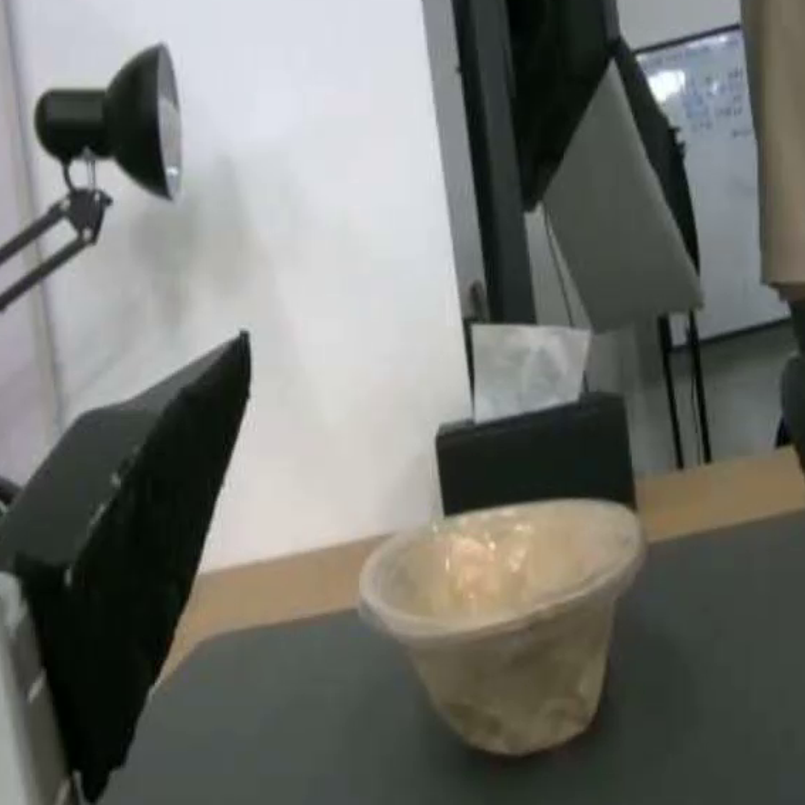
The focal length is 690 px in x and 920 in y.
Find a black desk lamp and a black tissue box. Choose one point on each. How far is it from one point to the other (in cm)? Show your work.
Black desk lamp: at (127, 122), depth ≈ 70.3 cm
Black tissue box: at (568, 452), depth ≈ 69.4 cm
Gap across the image ≈ 51.7 cm
Depth gap = 70.3 − 69.4 = 0.9 cm
Straight-line distance = √(gap across the image² + depth gap²) = √(51.7² + 0.9²) = 51.7 cm
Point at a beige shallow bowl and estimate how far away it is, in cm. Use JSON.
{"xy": [501, 665], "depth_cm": 28.4}
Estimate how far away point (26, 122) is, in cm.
90.5
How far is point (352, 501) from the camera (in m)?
0.90
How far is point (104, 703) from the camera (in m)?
0.08
